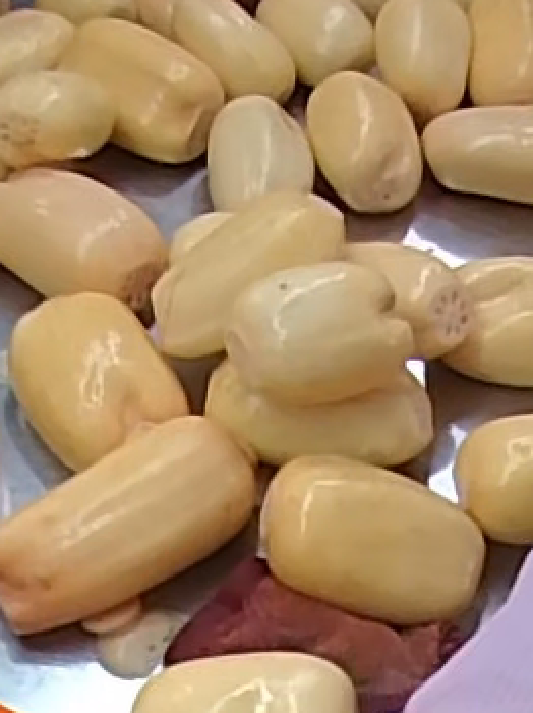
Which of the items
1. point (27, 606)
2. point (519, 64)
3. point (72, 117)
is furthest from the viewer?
point (519, 64)

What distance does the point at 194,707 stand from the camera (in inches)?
20.88

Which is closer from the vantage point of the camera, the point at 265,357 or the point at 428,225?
the point at 265,357

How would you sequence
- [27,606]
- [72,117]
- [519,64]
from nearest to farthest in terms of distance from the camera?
[27,606]
[72,117]
[519,64]

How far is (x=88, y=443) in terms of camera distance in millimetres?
649

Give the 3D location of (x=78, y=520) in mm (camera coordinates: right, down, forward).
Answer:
(-96, 83, 597)

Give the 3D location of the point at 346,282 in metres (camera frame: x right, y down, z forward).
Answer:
(0.044, -0.040, 0.625)

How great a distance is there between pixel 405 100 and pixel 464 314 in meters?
0.24

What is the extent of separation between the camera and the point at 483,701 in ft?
1.34

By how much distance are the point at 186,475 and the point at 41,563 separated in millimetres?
84

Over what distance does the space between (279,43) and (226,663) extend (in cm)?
49.4

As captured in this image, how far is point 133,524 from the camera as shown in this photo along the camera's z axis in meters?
0.59

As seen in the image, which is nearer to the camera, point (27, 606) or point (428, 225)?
point (27, 606)

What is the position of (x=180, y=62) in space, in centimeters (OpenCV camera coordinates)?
(-6.1, -21.0, 82.5)

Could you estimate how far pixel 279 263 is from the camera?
65.9 centimetres

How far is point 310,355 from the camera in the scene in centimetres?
61.2

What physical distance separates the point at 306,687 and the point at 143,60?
1.582ft

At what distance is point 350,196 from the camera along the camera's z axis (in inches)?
31.91

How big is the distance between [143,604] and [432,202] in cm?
37.5

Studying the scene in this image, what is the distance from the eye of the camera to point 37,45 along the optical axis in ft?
2.80

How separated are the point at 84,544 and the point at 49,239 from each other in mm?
226

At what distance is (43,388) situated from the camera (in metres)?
0.67

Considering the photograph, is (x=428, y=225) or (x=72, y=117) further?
(x=428, y=225)
